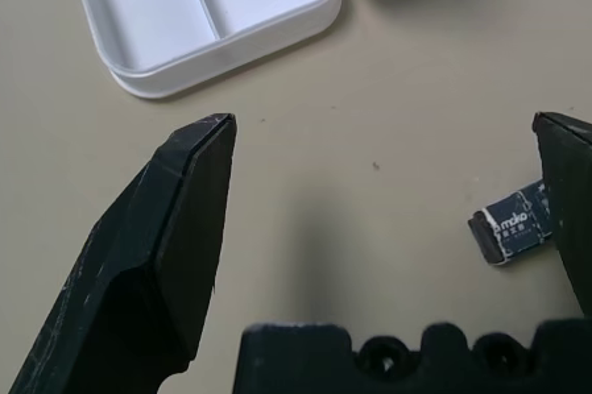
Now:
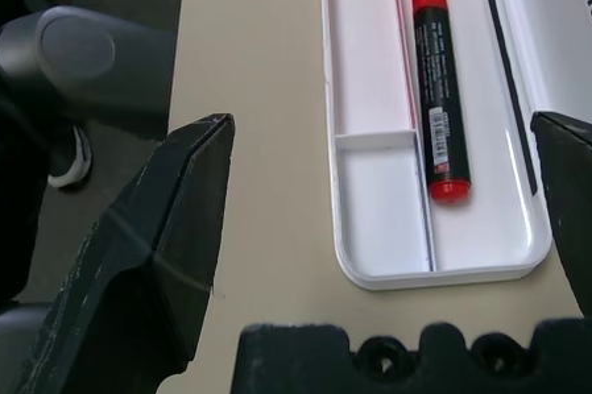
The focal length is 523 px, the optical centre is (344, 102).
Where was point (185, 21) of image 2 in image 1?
out of view
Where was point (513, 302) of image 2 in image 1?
[324, 53]
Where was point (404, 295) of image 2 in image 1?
[206, 89]
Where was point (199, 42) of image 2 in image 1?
out of view
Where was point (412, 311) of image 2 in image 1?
[218, 101]
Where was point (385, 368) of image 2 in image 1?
on the gripper
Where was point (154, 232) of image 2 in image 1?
on the gripper
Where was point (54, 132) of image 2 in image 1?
out of view
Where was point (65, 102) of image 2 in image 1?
out of view
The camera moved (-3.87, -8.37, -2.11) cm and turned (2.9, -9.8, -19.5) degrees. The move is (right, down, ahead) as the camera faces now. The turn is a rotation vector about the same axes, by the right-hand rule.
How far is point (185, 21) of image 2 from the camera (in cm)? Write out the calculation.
Match in image 1: out of view, so can't triangulate
Depth by eye ≈ 27.4 cm
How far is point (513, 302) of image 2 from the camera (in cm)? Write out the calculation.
Match in image 1: (324, 53)
Lens distortion: small
Corrected for the turn = (324, 53) rotated by (-2.9, 9.8, 19.5) degrees = (425, 90)
Parallax in y = 90 - 302 = -212 px
Pixels from centre = 90 - 102 = -12 px
Depth = (focal length * move down - pixels from centre * move ahead) / parallax = (523 * (-8.37) - (-12) * (-2.11)) / (-212) = (-4377.51 - 25.32) / (-212) = -4402.83 / (-212) = 20.8 cm
